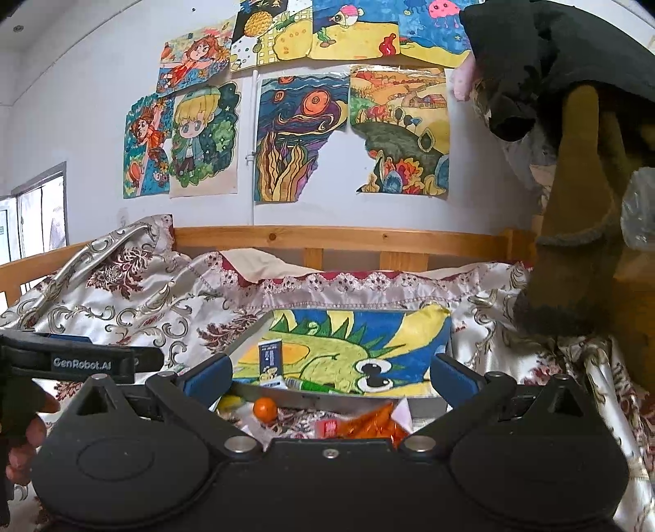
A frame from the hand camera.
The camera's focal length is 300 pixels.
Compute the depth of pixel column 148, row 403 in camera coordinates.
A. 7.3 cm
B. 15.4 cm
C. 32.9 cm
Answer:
A
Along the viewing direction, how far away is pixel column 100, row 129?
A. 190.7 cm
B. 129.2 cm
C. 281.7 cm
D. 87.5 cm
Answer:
D
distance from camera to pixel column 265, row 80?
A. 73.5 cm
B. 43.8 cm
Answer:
A
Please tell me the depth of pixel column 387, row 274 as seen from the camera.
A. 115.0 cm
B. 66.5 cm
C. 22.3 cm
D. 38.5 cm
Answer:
B
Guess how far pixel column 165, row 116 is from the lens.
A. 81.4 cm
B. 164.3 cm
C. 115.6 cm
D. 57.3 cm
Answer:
A
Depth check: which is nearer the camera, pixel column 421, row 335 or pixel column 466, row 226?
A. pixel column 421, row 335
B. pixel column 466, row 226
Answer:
A
